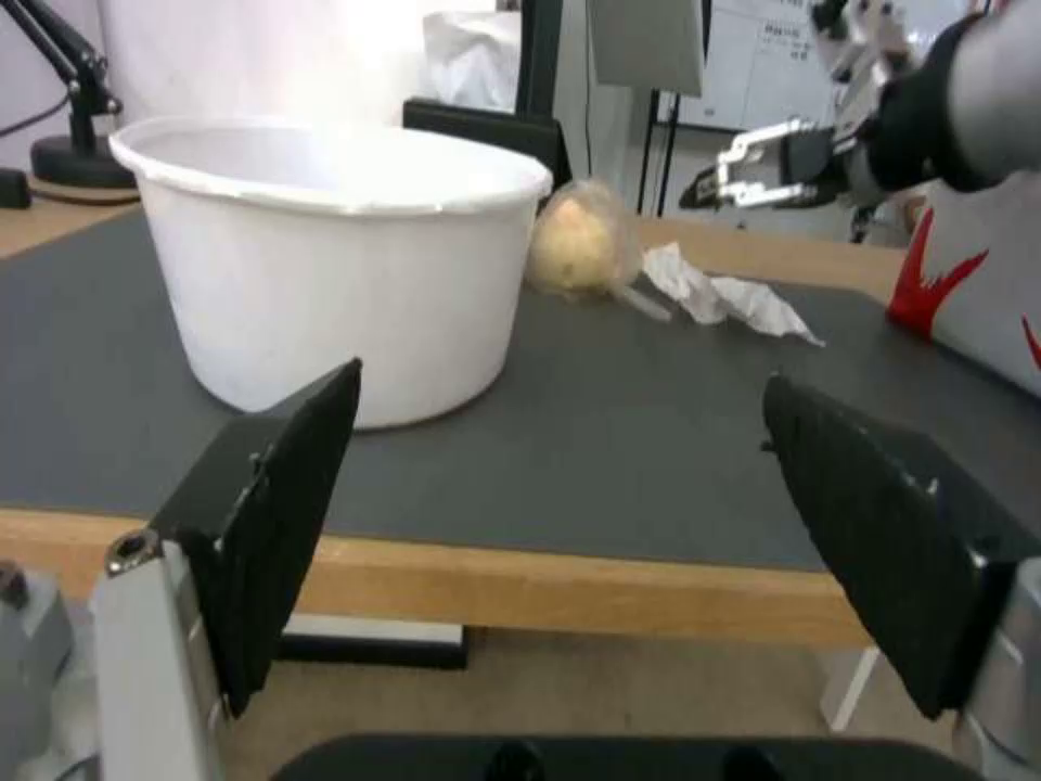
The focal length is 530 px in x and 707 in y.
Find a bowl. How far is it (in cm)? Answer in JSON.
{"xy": [336, 270], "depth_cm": 21.3}
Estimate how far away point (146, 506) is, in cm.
20.7
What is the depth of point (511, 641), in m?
1.28
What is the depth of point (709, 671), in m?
1.26
